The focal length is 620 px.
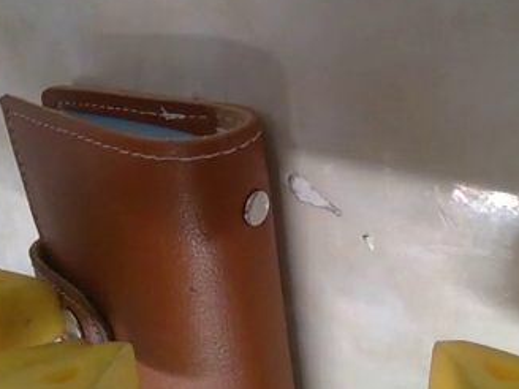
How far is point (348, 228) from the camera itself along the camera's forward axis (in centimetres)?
11.8

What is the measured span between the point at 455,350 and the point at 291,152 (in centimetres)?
4.8

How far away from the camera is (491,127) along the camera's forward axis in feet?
0.298

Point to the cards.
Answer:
(141,127)

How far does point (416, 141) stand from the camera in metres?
0.100

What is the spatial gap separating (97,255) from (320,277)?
0.049 meters

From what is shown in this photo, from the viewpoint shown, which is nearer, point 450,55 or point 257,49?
point 450,55

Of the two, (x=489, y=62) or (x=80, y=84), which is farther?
(x=80, y=84)

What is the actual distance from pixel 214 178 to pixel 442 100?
1.59 inches

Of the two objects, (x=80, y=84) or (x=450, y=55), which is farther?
(x=80, y=84)

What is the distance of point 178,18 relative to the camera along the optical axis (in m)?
0.123

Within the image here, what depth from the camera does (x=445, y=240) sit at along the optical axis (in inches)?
4.13

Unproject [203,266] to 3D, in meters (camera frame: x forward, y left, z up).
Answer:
(0.116, 0.010, -0.013)

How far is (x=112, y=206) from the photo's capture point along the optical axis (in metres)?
0.124

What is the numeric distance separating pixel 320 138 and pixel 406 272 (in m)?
0.029

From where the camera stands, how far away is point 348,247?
12.0 cm

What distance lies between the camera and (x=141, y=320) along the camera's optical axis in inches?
5.28

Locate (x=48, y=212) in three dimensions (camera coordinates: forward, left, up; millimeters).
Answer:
(151, 50, -4)
